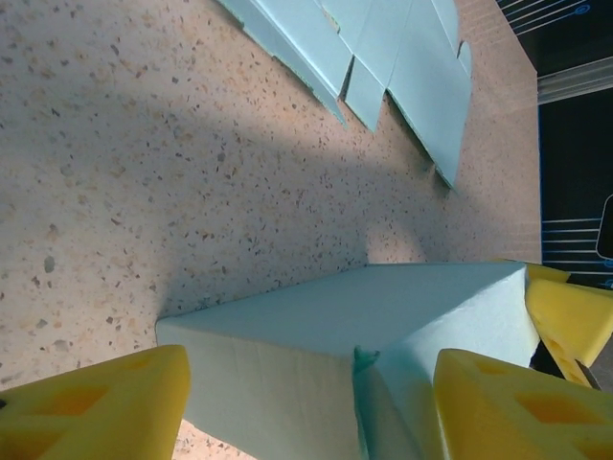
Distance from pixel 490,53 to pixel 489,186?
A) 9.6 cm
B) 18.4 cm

B

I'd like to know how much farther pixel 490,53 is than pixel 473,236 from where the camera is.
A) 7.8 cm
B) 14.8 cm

A

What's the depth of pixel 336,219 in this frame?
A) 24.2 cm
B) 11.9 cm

A

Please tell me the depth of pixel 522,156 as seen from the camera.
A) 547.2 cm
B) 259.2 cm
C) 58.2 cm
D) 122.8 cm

C

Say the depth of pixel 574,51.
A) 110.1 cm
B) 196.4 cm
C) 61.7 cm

C

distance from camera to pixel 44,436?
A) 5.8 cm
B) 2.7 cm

A

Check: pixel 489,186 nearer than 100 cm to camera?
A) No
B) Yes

B

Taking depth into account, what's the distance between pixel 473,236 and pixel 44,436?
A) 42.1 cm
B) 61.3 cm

A

